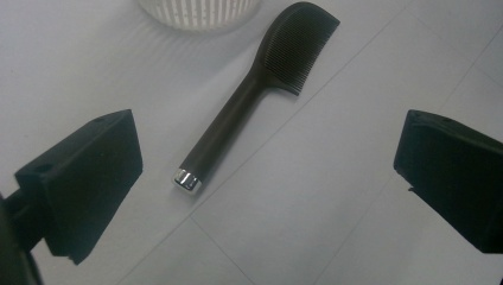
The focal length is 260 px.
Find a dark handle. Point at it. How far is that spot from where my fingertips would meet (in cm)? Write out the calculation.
Where the fingertips would meet: pixel (262, 131), depth: about 10.8 cm
Dark handle: pixel (199, 163), depth: about 17.2 cm
Forward = object depth - fingertip depth = 17.2 - 10.8 = 6.4 cm
Right of the fingertips: about -3.9 cm
Down from the fingertips: about 1.8 cm
Total distance = sqrt(forward^2 + right^2 + down^2) = sqrt(6.4^2 + (-3.9)^2 + 1.8^2) = 7.7 cm
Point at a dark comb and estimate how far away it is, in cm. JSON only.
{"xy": [300, 30], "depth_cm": 23.5}
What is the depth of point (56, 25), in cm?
20.6
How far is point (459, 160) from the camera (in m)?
0.067
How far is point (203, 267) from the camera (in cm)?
16.8
